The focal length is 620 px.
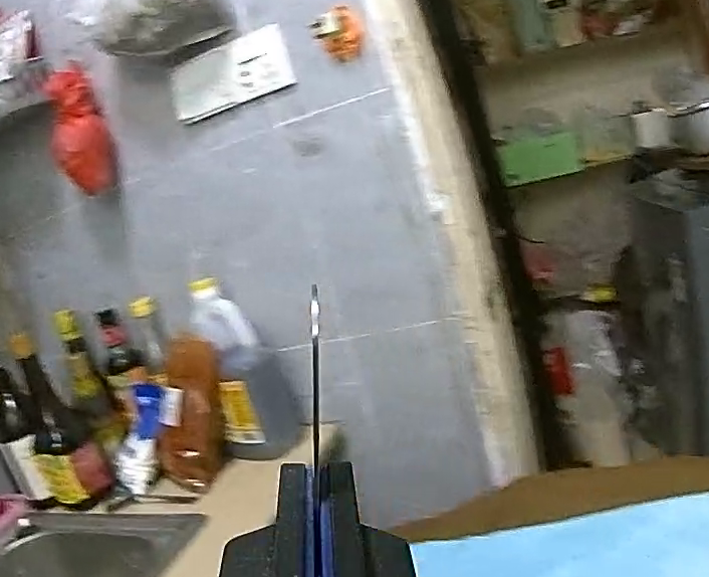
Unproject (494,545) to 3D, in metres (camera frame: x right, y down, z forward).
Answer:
(0.122, 0.215, 0.484)

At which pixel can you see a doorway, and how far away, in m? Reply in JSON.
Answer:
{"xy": [650, 149], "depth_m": 1.741}

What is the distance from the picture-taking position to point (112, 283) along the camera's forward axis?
0.931 metres

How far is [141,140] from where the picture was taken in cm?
84.9

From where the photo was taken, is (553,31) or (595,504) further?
(553,31)

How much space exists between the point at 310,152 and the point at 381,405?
0.359 m

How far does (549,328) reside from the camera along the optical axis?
69.48 inches

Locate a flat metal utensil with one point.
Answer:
(315,370)

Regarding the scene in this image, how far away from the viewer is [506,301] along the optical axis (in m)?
0.849

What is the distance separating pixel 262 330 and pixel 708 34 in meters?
1.663

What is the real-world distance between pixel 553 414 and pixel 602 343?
0.801 feet

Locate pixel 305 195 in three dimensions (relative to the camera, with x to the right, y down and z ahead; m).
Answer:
(-0.063, -0.122, 0.804)

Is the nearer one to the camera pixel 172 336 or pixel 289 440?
pixel 289 440

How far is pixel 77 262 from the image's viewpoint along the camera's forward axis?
944 millimetres

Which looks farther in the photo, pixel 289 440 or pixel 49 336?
pixel 49 336

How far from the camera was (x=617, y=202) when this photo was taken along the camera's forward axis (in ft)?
6.245

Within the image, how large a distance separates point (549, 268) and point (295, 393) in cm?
124.7

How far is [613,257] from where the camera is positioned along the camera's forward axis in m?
1.876

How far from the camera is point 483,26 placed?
1.853 m
